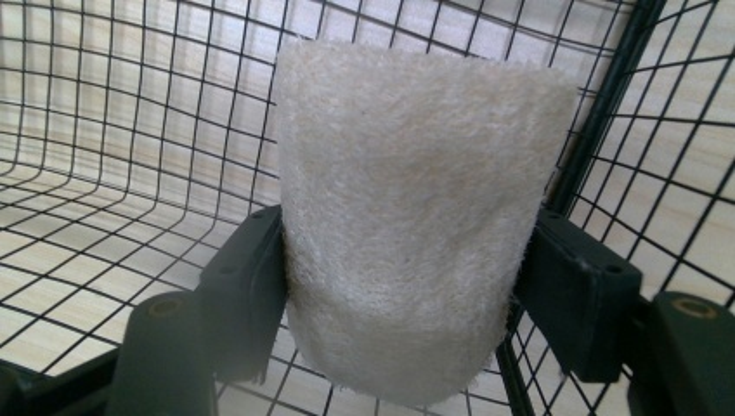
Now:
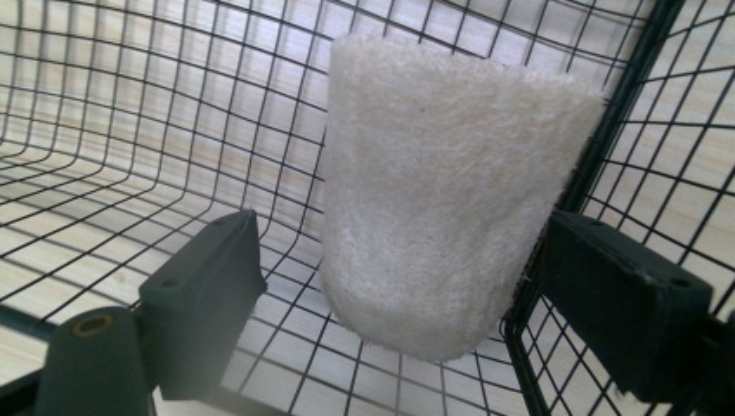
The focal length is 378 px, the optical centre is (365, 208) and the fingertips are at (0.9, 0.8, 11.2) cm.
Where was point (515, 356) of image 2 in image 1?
[512, 392]
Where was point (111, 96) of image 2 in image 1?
[74, 103]
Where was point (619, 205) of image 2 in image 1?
[608, 205]
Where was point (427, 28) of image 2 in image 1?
[400, 21]
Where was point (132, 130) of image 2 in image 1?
[98, 139]
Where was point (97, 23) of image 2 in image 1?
[54, 26]
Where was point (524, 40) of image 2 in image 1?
[504, 30]
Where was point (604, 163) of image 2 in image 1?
[592, 160]
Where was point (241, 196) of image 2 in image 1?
[216, 204]
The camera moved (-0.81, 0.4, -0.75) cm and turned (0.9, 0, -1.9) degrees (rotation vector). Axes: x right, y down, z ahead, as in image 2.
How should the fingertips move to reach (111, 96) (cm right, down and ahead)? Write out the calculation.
Same point in image 1: (74, 103)
Lens distortion: small
Without the rotation = (74, 103) rotated by (-0.9, 0, 1.9) degrees = (79, 100)
Shift in x = 79 - 111 = -32 px
Pixels from centre = 79 - 365 = -286 px
Depth = (focal length * move right - pixels from centre * move ahead) / shift = (378 * (-0.81) - (-286) * (-0.75)) / (-32) = (-306.18 - 214.5) / (-32) = -520.68 / (-32) = 16.3 cm
Right of the camera ~ -11.1 cm
Down from the camera ~ -4.9 cm
From the fingertips = (right, down, depth) - fingertips = (-11.1, -4.9, 16.3) - (0.9, 0.8, 11.2) = (-12.0, -5.7, 5.1) cm
If I closed now, would that point be between the fingertips? no
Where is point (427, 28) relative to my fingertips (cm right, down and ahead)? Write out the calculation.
Same point in image 1: (400, 21)
Lens distortion: small
Without the rotation = (400, 21) rotated by (-0.9, 0, 1.9) degrees = (406, 30)
Shift in x = 406 - 427 = -21 px
Pixels from centre = 406 - 365 = 41 px
Depth = (focal length * move right - pixels from centre * move ahead) / shift = (378 * (-0.81) - 41 * (-0.75)) / (-21) = (-306.18 - (-30.75)) / (-21) = -275.43 / (-21) = 13.1 cm
Right of the camera = (x - centre x) * depth / focal length = (427 - 365) * 13.1 / 378 = 2.1 cm
Down from the camera = (y - centre y) * depth / focal length = (28 - 208) * 13.1 / 378 = -6.2 cm
From the fingertips = (right, down, depth) - fingertips = (2.1, -6.2, 13.1) - (0.9, 0.8, 11.2) = (1.2, -7.0, 1.9) cm
If I closed now, would that point be between the fingertips? no
